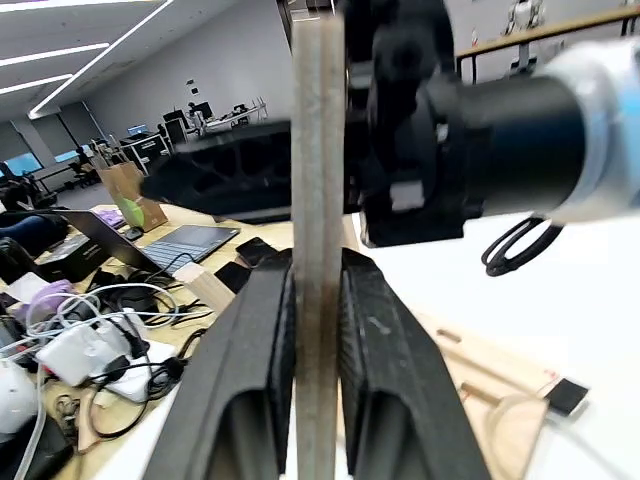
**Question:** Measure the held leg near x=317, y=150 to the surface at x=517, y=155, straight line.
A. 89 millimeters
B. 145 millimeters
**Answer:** A.

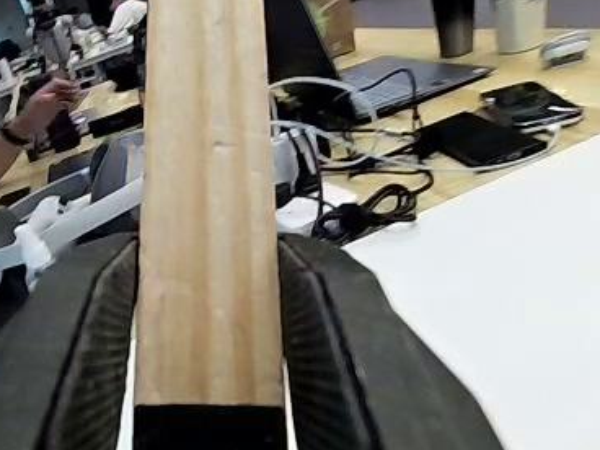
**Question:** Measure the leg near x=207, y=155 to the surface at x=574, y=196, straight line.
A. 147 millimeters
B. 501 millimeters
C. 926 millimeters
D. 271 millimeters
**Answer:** B.

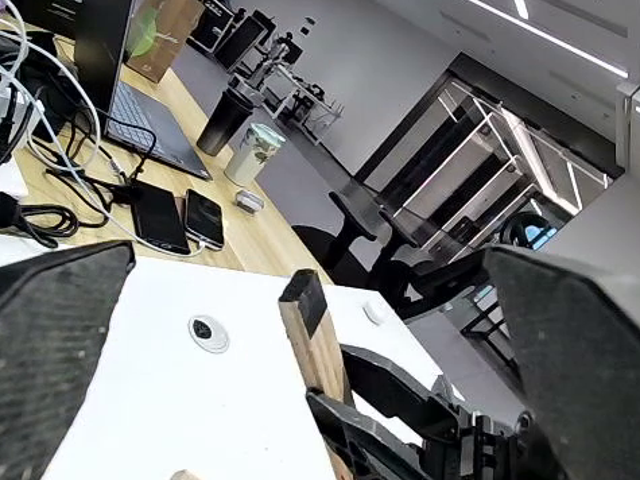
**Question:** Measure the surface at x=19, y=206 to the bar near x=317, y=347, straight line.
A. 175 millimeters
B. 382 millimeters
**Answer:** B.

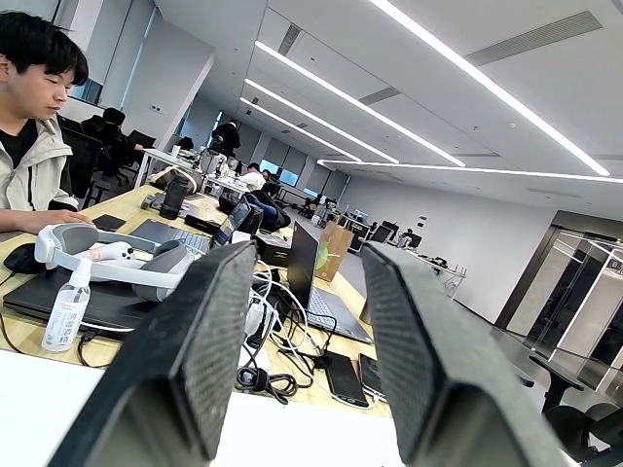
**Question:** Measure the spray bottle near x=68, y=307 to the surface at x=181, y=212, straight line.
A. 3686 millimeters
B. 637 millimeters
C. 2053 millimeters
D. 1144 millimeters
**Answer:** D.

